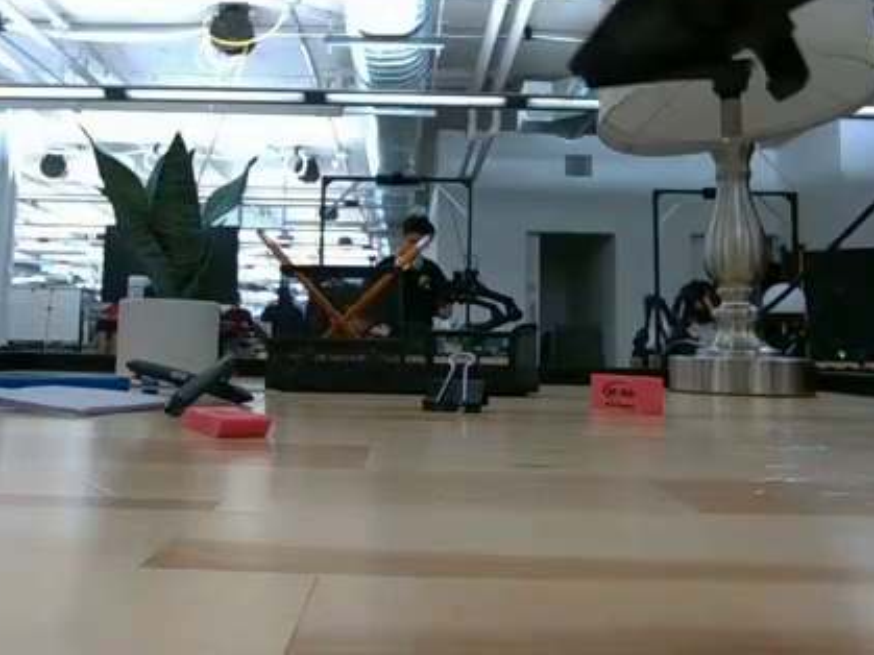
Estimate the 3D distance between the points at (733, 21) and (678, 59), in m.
0.031
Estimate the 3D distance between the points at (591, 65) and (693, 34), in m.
0.058
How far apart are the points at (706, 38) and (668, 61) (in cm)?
2.1
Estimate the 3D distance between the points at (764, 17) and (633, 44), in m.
0.060
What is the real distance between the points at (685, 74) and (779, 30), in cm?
4.8
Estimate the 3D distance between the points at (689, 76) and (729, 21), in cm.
3.2
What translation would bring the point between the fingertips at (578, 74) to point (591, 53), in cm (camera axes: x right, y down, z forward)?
0.1, -0.5, -2.2
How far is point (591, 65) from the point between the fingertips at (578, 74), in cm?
2.2
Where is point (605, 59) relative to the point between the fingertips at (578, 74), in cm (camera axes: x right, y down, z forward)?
0.6, 0.2, -3.1
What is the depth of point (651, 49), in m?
0.349
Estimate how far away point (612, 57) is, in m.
0.362
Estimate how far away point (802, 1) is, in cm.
32.2
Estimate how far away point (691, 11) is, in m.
0.329
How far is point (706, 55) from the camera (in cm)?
36.0
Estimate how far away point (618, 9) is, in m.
0.361
